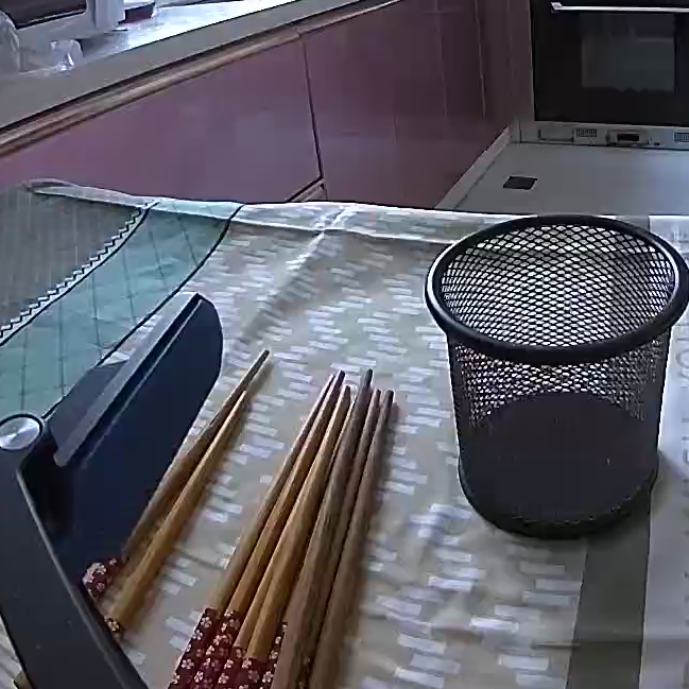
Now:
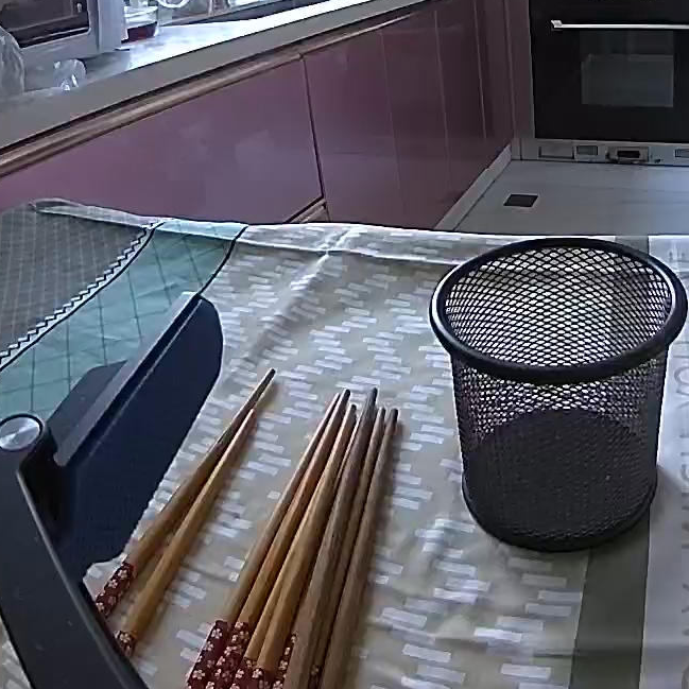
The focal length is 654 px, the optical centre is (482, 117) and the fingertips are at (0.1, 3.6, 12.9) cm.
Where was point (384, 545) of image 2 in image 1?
[378, 531]
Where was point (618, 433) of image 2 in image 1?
[618, 417]
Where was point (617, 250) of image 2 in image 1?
[619, 227]
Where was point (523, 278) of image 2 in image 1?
[522, 256]
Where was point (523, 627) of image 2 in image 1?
[521, 617]
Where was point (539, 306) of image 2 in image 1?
[539, 284]
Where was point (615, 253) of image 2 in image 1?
[616, 230]
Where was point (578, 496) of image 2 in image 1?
[576, 481]
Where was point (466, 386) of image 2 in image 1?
[463, 368]
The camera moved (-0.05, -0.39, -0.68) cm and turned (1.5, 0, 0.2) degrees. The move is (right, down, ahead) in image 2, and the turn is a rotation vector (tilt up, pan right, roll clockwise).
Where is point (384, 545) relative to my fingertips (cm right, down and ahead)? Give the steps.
In image 1: (378, 531)
Lens distortion: too large to triangulate
Estimated depth ≈ 21.5 cm
Right of the camera ≈ -3.8 cm
Down from the camera ≈ 16.9 cm
Offset = (right, down, depth) - fingertips = (-3.8, 16.9, 21.5) - (0.1, 3.6, 12.9) = (-3.9, 13.3, 8.6) cm
Between the fingers? no
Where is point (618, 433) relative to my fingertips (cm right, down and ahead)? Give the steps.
In image 1: (618, 417)
Lens distortion: too large to triangulate
Estimated depth ≈ 19.8 cm
Right of the camera ≈ 4.6 cm
Down from the camera ≈ 10.6 cm
Offset = (right, down, depth) - fingertips = (4.6, 10.6, 19.8) - (0.1, 3.6, 12.9) = (4.5, 7.0, 6.9) cm
Between the fingers? no
